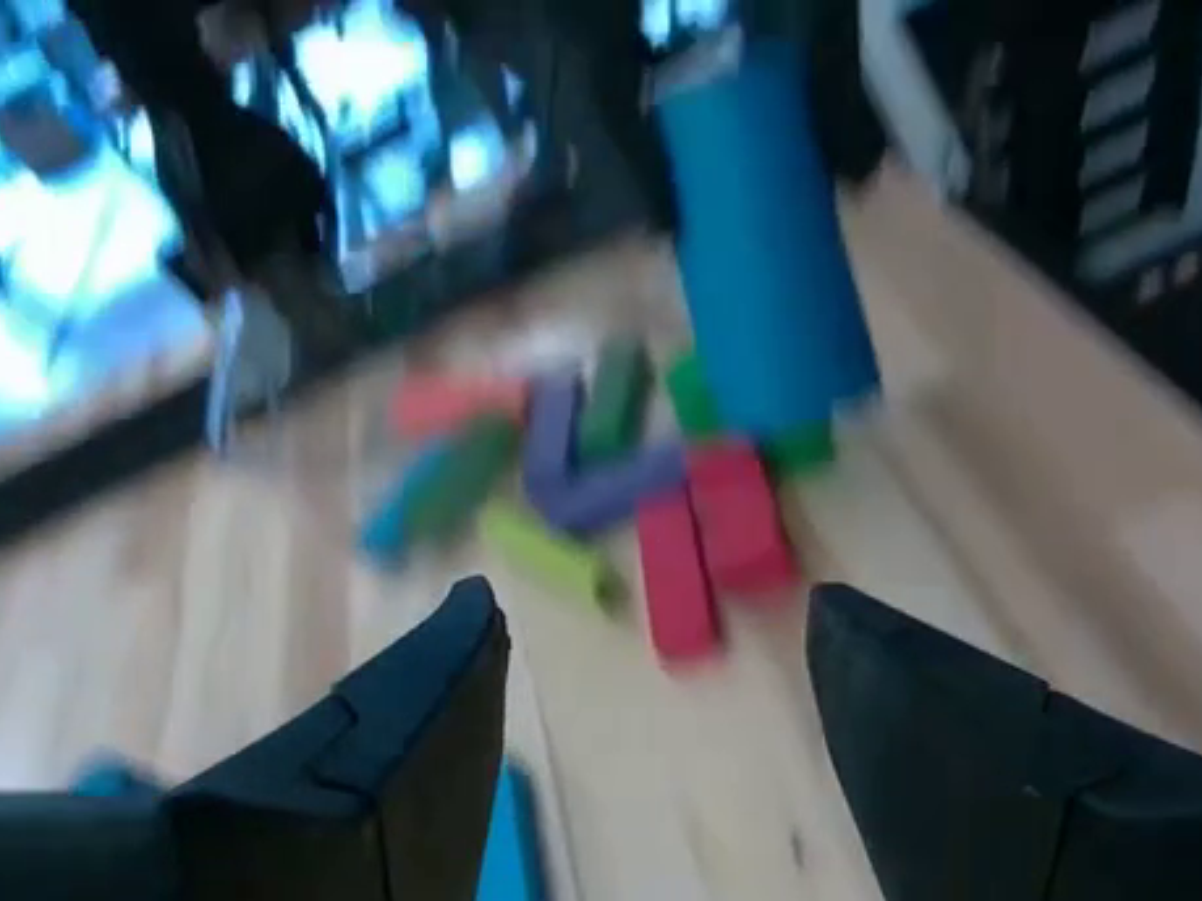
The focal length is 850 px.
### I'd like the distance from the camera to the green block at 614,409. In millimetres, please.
Roughly 414 mm from the viewpoint.

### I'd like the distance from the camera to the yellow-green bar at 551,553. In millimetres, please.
Roughly 364 mm from the viewpoint.

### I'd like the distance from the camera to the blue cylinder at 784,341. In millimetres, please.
Roughly 142 mm from the viewpoint.

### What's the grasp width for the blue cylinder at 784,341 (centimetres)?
2.7 cm

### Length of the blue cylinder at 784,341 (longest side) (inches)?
Probably 2.3 in.

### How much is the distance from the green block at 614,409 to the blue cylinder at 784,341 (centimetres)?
I get 27.3 cm.

